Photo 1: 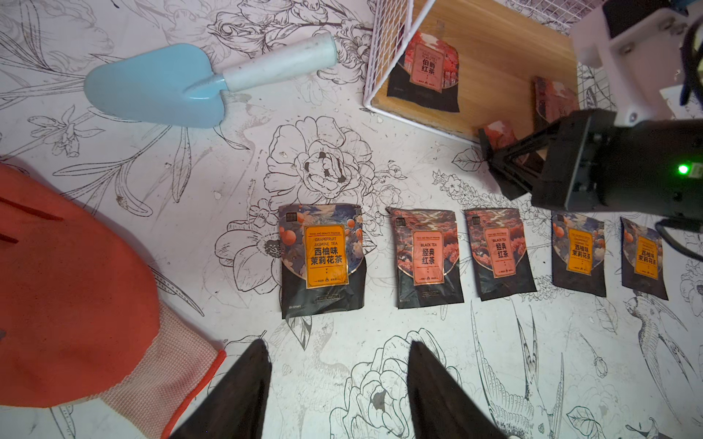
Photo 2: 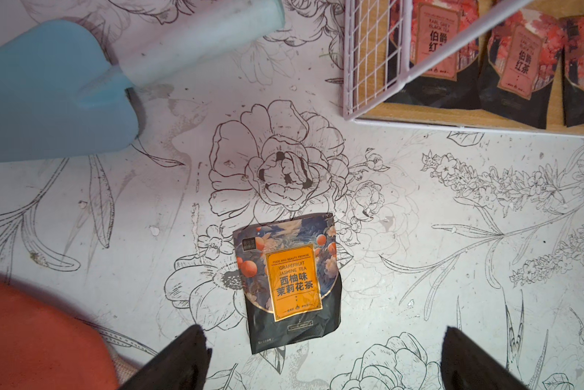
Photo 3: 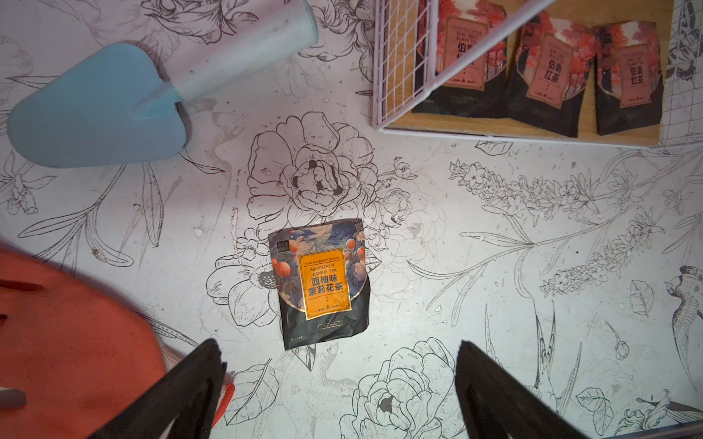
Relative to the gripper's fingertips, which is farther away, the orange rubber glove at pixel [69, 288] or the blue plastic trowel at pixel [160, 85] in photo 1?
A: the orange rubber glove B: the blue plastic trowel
B
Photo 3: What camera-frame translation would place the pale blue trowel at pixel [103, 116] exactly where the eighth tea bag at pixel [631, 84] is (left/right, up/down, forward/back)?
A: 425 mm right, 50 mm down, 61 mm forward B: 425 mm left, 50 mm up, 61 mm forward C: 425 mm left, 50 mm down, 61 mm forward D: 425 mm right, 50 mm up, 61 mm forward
D
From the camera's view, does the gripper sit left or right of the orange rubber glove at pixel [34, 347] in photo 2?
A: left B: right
B
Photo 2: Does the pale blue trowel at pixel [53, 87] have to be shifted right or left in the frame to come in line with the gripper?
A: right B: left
A
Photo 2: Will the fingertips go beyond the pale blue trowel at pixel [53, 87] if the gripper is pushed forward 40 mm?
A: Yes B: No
B
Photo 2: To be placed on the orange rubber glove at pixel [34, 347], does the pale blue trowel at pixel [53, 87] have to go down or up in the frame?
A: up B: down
B
